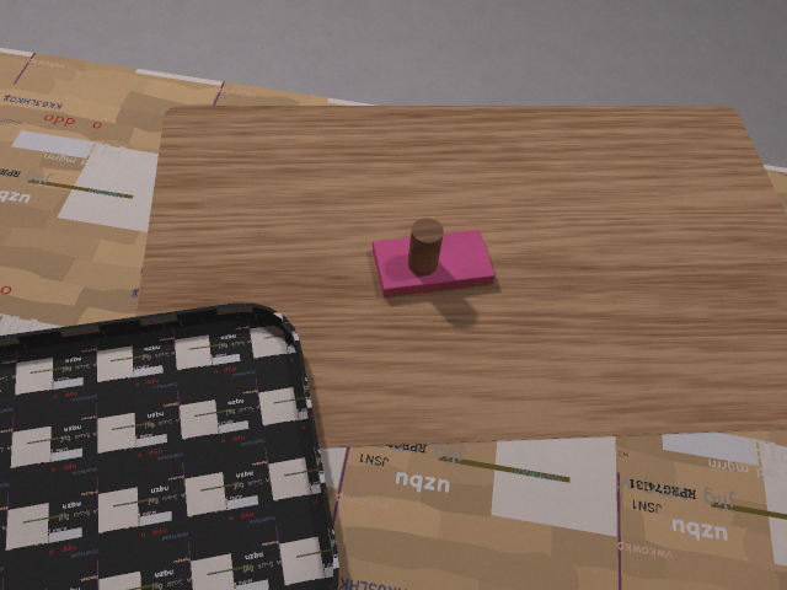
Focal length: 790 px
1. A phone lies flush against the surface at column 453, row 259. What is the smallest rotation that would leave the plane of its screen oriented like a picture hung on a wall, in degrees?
90
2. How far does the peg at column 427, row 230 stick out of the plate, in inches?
1.6
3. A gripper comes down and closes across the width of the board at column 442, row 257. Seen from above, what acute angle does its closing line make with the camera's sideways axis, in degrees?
74
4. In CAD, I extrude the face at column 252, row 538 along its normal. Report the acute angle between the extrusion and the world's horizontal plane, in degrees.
90
